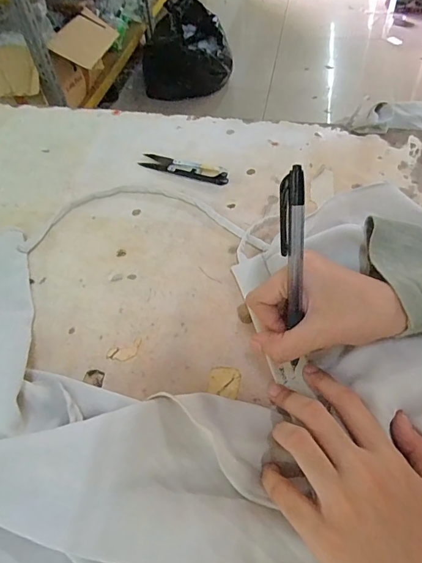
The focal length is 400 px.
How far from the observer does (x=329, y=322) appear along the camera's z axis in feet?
0.84

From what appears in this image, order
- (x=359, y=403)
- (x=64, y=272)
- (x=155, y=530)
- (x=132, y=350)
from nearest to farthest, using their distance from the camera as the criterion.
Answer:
(x=155, y=530)
(x=359, y=403)
(x=132, y=350)
(x=64, y=272)

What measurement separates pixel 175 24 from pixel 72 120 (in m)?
1.67

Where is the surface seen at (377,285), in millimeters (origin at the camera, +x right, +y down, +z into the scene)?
(115, 3, 270)

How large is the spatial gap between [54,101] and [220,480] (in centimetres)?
148.0

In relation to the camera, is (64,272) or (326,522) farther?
(64,272)

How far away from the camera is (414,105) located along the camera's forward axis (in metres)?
0.63

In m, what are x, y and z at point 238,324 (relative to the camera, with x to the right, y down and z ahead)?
(0.022, 0.034, 0.319)

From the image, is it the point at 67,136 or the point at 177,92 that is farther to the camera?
the point at 177,92

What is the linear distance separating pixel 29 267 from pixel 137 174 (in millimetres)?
148

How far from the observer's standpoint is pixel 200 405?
271 millimetres

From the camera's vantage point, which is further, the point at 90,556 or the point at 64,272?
the point at 64,272

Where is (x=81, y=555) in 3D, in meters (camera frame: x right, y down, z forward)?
(-0.069, 0.146, 0.217)

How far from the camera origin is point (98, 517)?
0.735 feet

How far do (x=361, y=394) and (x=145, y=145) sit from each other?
35.3cm

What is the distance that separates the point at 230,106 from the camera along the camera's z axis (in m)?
2.02

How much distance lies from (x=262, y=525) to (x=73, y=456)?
0.374ft

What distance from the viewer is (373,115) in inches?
25.80

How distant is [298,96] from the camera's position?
6.562 ft

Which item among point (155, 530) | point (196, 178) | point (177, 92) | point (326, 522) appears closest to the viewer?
point (326, 522)

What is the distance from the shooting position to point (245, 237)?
1.196ft

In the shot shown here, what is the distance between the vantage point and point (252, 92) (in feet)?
6.39

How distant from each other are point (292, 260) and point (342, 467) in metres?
0.12
